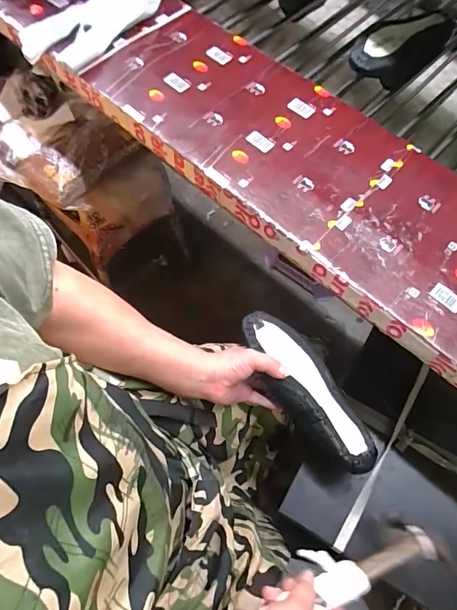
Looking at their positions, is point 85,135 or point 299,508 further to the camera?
point 85,135

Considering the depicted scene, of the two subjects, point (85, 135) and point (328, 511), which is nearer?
point (328, 511)

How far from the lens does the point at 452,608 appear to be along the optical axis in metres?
0.476

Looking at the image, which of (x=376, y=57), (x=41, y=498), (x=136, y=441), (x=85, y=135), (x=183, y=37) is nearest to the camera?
(x=41, y=498)

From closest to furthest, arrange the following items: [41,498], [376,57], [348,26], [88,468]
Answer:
[41,498]
[88,468]
[376,57]
[348,26]

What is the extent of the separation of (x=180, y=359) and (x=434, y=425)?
0.412 metres

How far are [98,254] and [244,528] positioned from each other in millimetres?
716

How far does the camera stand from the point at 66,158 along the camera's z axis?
829 millimetres

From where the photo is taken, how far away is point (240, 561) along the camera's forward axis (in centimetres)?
48.1

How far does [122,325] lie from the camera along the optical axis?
1.533 feet

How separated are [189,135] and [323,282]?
297 mm

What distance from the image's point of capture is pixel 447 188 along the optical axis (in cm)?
53.7

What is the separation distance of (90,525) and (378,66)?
27.28 inches

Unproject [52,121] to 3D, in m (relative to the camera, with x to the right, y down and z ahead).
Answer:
(-0.360, -0.375, 0.852)

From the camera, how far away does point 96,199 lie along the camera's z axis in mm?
840

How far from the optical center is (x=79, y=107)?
2.944ft

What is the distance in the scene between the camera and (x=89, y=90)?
2.168ft

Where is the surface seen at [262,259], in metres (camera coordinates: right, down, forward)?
(0.127, -0.161, 1.409)

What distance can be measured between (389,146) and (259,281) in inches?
29.31

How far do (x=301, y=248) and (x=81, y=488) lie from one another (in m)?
0.372

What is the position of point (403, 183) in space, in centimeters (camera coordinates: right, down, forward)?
(24.9, -17.0, 54.5)

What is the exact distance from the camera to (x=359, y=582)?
1.315 feet

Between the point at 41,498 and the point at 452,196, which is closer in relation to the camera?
the point at 41,498
